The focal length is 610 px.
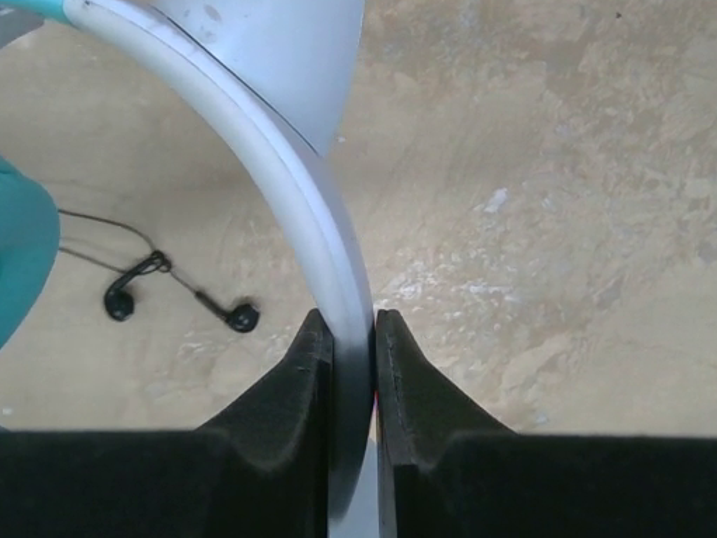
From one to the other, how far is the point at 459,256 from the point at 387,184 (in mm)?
60

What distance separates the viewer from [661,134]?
341 millimetres

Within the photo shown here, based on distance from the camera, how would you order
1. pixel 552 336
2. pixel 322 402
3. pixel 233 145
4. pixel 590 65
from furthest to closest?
pixel 552 336 → pixel 590 65 → pixel 233 145 → pixel 322 402

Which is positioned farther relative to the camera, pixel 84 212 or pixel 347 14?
pixel 84 212

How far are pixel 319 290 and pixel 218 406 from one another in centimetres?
25.5

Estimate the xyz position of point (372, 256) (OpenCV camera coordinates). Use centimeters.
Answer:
(0.8, -0.7, 34.1)

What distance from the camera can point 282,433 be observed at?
0.076m

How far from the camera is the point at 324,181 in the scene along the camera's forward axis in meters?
0.126

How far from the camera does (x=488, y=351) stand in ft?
1.219

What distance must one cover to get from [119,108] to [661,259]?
1.042 feet

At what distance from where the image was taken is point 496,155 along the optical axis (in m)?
0.331

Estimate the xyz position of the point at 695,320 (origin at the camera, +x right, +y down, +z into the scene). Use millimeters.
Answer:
(215, 33, 386)

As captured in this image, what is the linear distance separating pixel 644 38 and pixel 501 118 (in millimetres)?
88

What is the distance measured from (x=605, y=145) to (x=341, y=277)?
0.266 meters

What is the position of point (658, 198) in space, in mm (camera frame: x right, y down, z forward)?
(176, -41, 354)

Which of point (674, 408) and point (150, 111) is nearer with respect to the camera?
point (150, 111)

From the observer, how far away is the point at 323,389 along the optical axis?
97 mm

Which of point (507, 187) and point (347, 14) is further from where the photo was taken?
point (507, 187)

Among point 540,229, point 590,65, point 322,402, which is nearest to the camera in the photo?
point 322,402

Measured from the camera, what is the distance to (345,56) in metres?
0.134

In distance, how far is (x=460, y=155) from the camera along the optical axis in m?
0.329

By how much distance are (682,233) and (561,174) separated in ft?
0.296

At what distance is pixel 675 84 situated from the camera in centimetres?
33.3
